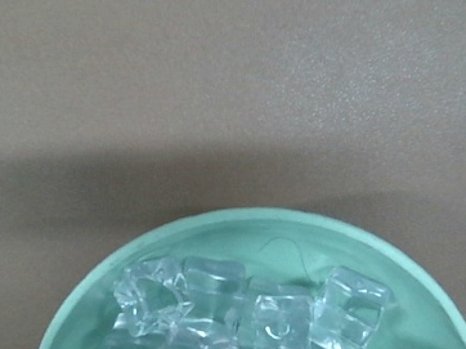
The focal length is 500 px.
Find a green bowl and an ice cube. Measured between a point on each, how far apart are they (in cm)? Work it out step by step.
Green bowl: pixel (422, 348), depth ≈ 16.5 cm
Ice cube: pixel (352, 303), depth ≈ 17.3 cm
Gap across the image ≈ 2.6 cm
Depth gap = 17.3 - 16.5 = 0.8 cm
Distance = sqrt(gap across the image^2 + depth gap^2) = sqrt(2.6^2 + 0.8^2) = 2.7 cm
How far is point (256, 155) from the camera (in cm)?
18.4
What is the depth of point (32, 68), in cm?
17.8
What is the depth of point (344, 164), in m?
0.184
